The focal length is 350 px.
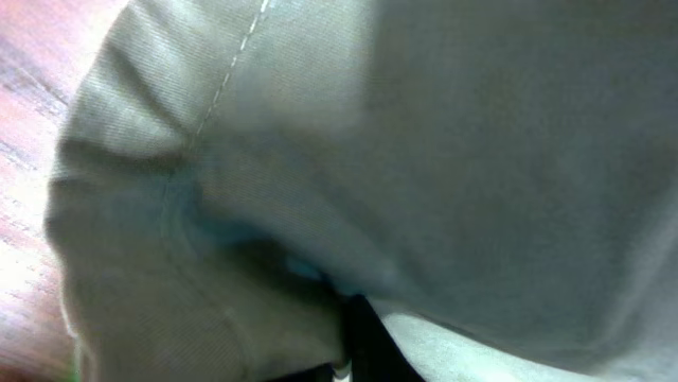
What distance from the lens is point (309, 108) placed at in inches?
2.64

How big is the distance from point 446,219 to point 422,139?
0.022m

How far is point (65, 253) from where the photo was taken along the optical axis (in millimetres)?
76

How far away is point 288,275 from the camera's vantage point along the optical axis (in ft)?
0.292

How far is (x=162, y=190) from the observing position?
7.5cm

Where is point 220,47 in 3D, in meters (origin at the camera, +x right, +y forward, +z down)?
(-0.022, 0.061, -0.026)

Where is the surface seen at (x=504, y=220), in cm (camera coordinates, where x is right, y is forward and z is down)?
(4.0, 8.5, 0.7)

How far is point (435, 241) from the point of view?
86 millimetres

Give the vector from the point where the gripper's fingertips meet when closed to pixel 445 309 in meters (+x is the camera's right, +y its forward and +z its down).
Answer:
(0.031, 0.004, 0.000)

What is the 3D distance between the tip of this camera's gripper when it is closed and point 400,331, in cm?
2.4

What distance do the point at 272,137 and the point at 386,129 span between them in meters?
0.023

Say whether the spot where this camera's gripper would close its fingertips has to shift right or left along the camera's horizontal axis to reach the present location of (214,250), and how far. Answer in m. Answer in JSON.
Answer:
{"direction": "left", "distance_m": 0.030}

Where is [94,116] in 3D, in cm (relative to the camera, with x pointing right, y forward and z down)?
(-4.6, 6.3, -1.4)

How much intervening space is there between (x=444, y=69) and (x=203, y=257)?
6.8cm

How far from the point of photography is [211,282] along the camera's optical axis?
3.23 inches

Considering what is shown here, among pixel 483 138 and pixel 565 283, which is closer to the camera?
pixel 483 138

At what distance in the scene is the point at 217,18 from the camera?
0.191 feet

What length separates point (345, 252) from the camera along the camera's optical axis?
8.6 cm

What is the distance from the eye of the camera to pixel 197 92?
65 mm

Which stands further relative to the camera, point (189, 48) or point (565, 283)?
point (565, 283)

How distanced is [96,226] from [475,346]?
11.2 centimetres

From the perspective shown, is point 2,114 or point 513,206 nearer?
point 2,114

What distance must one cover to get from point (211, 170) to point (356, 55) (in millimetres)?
38

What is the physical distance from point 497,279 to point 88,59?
0.104 meters
